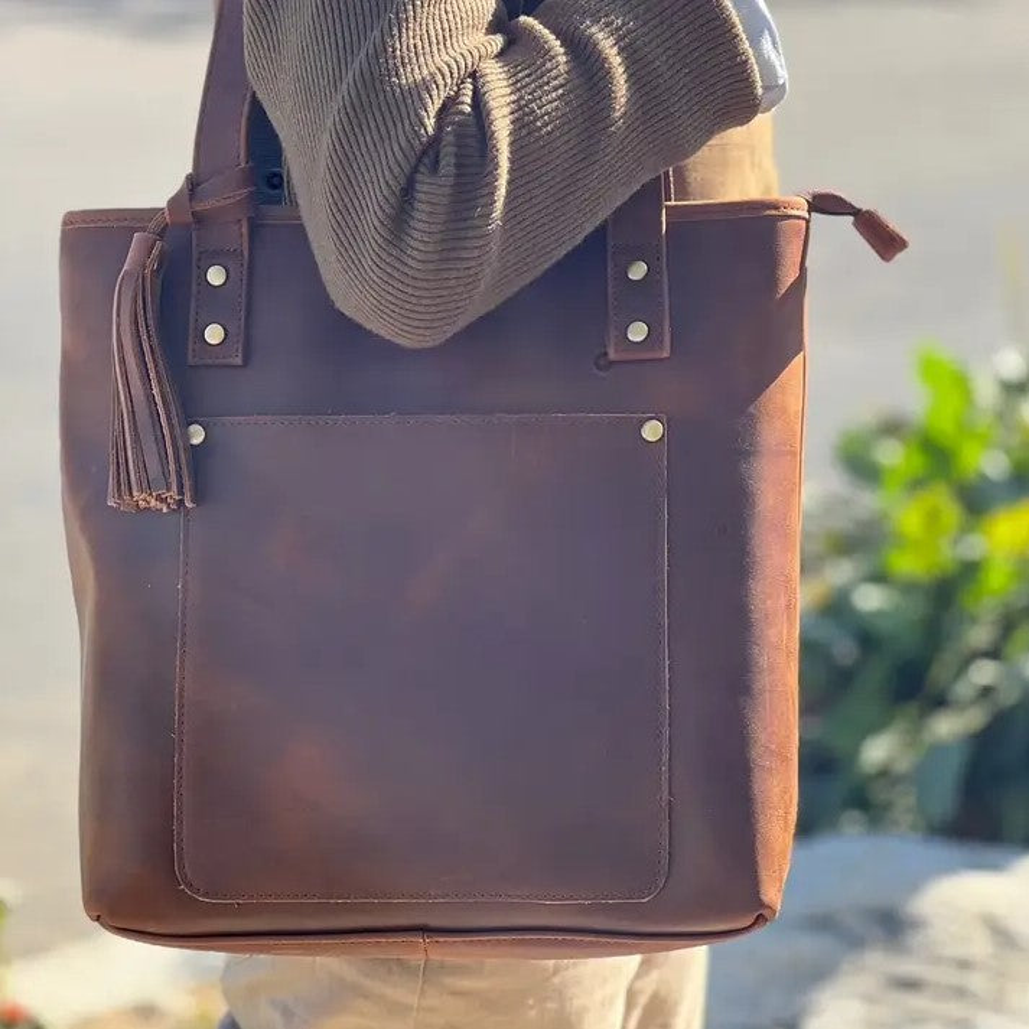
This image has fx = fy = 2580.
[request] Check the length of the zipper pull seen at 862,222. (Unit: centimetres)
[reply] approximately 5.6 centimetres
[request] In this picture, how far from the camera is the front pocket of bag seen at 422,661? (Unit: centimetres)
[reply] approximately 118.4 centimetres
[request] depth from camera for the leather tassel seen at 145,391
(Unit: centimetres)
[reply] approximately 117.7 centimetres
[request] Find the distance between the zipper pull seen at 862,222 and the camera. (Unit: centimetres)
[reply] approximately 125.9 centimetres
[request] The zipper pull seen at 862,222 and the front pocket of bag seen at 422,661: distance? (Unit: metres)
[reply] approximately 0.308 metres
